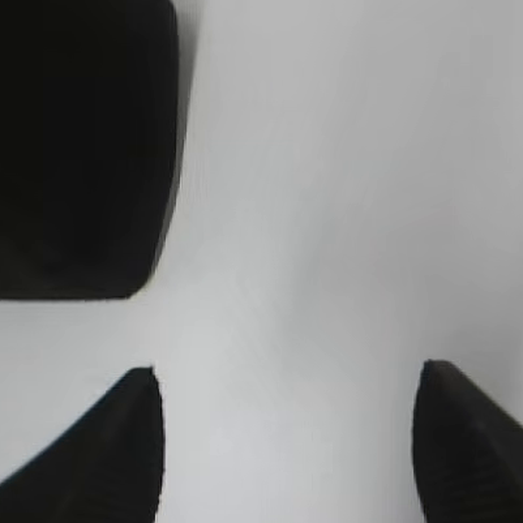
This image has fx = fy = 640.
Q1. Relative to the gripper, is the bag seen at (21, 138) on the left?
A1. Yep.

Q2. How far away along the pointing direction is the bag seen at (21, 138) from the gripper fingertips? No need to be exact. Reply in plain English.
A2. The forward distance from the fingertips along the gripper's axis to the bag seen at (21, 138) is 12 cm.

